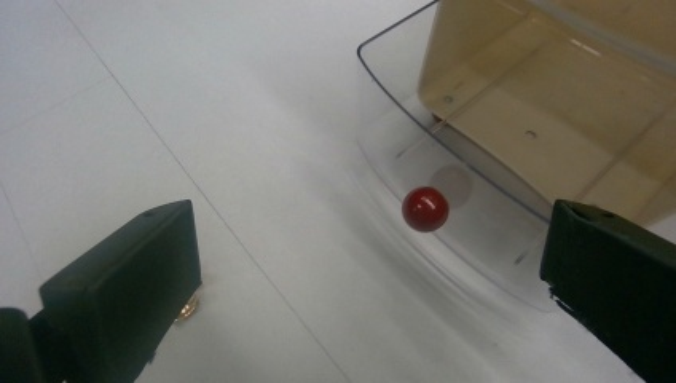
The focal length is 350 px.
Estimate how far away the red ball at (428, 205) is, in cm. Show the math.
Actual size ≈ 1.7 cm
Endpoints: (409, 225), (441, 193)
Size in pixels = √((441 − 409)² + (225 − 193)²) = 45 px
Distance from the camera = focal length × actual size ÷ size in pixels = 350 × 1.7 ÷ 45 = 13.2 cm
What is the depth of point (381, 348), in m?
0.158
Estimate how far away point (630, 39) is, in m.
0.208
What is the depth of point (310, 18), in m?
0.274
